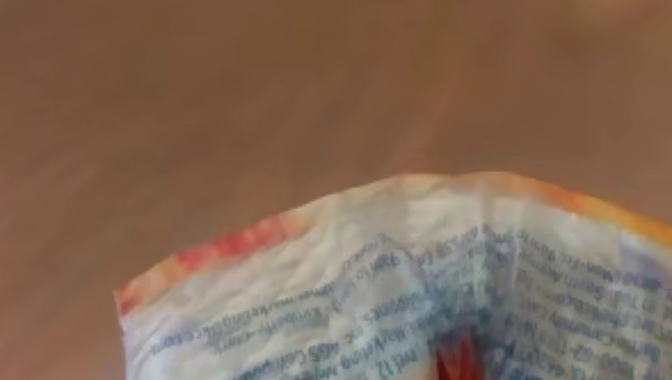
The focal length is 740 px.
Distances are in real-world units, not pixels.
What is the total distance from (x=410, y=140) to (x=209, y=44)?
8.5 cm

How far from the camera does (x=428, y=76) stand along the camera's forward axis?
0.973 feet

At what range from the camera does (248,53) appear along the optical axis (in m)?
0.293

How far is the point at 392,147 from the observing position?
11.71 inches

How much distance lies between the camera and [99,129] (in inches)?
11.52

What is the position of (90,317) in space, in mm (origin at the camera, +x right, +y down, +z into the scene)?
(-90, 48, 296)

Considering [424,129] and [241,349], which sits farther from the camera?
[424,129]

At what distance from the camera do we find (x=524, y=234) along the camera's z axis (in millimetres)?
73

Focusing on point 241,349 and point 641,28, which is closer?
point 241,349

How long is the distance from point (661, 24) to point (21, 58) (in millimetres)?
253

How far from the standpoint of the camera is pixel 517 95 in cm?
29.8

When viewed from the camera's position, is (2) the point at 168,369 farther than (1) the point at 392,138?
No

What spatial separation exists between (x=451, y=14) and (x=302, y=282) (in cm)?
23.9

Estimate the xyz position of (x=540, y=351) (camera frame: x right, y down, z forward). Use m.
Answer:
(0.019, 0.015, 0.067)

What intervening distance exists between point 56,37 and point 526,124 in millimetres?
182

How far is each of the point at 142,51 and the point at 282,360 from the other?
24.0cm

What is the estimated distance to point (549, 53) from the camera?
29.8cm

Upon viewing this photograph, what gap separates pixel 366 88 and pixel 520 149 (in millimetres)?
68

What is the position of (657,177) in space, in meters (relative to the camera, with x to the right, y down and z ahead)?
(0.138, -0.005, 0.302)

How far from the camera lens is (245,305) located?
76mm

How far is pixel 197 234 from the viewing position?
0.296 meters
